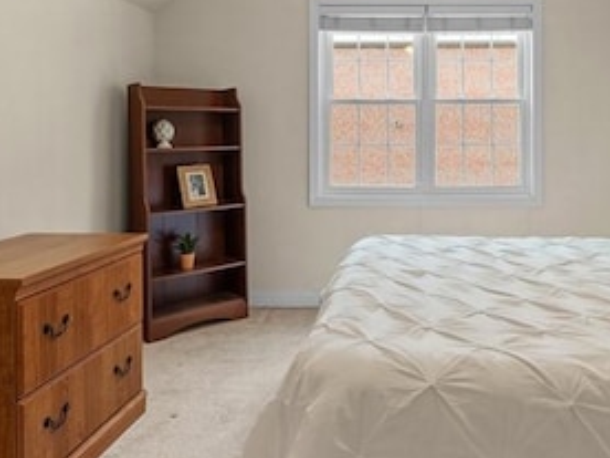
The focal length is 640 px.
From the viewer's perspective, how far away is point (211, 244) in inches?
178

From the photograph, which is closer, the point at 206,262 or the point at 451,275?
the point at 451,275

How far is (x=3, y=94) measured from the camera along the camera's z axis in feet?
9.98

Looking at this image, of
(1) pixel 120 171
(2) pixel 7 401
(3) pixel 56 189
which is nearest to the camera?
(2) pixel 7 401

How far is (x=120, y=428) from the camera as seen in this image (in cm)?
283

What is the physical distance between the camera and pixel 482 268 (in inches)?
96.5

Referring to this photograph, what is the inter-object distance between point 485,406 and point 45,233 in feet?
8.12

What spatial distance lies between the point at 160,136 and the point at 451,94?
77.5 inches

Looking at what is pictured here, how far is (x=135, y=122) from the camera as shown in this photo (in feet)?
13.1

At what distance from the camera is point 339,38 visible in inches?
172

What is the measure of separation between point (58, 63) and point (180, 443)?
1.99 m

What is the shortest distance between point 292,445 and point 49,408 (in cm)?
115

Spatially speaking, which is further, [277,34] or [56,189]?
[277,34]

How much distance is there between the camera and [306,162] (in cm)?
443

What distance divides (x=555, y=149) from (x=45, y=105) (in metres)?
3.12

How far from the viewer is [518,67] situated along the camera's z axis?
13.8 ft

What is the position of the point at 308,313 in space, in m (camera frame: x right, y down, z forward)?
(0.05, 0.53, 4.42)

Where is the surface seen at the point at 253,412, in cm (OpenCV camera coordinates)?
(-20, 77, 297)

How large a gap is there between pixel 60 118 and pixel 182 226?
114 cm

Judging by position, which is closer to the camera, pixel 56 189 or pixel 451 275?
pixel 451 275

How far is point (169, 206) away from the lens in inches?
170

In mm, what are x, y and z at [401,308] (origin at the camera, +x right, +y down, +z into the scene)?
(295, 228, 1919)

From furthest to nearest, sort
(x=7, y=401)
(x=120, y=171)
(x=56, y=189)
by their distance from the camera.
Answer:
1. (x=120, y=171)
2. (x=56, y=189)
3. (x=7, y=401)
